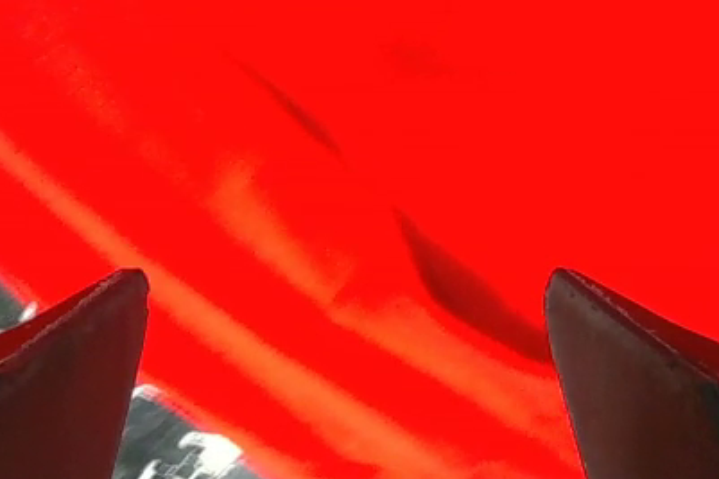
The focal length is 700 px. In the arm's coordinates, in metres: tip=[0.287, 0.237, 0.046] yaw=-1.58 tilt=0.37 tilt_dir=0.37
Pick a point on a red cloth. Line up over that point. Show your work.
Red cloth: pixel (398, 26)
Going straight down, the gripper lands at: (363, 204)
Error right in the picture: about 0.009 m
Error up in the picture: about 0.048 m
Picture right, in the arm's axes = (cos(yaw), sin(yaw)) = (cos(-1.58), sin(-1.58)) = (-0.009, -1.000)
Picture up, in the arm's axes = (-sin(yaw), cos(yaw)) = (1.000, -0.009)
Move = error right * picture right + error up * picture up = 0.009 * (-0.009, -1.000) + 0.048 * (1.000, -0.009) = (0.048, -0.009) m
New position = tip + move = (0.287, 0.237) + (0.048, -0.009) = (0.335, 0.228) m
Length of the move = sqrt(0.048^2 + (-0.009)^2) = 0.049 m
Already lined up (within 0.02 m)? 0.049 >= 0.02, so no
